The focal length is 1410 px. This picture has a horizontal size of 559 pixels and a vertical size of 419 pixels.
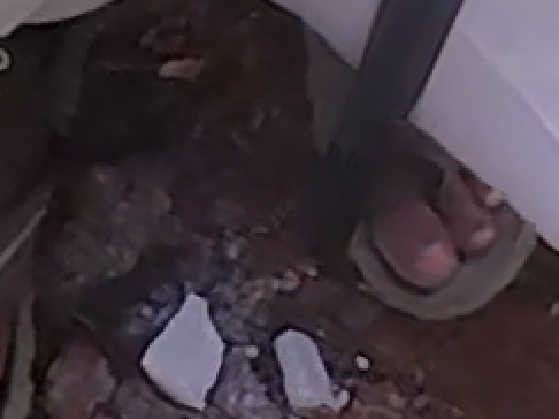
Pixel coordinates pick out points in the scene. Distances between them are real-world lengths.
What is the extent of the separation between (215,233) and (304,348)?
71 mm

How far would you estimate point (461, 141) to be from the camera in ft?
1.503

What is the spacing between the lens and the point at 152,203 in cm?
63.5

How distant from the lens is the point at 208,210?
0.691 metres

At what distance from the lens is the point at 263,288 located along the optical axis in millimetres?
684

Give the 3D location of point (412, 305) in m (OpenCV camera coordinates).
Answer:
(0.066, 0.047, 0.704)

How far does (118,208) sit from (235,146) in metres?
0.100

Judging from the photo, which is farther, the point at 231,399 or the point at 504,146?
the point at 231,399

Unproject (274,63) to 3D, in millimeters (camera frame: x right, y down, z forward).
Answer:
(-2, -72, 702)

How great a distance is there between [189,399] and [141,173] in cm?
10.3

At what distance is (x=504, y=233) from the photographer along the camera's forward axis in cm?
69.6

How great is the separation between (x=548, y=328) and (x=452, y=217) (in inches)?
3.23

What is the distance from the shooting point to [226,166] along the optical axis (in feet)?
2.290

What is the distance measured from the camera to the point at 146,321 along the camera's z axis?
66.3cm

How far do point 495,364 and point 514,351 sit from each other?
0.044ft

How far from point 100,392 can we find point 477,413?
0.643 feet

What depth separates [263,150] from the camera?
2.311ft

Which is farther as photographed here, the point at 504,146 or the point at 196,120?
the point at 196,120

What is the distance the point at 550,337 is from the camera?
0.726m

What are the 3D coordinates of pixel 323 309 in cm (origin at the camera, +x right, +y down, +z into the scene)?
(2.1, 4.9, 69.6)
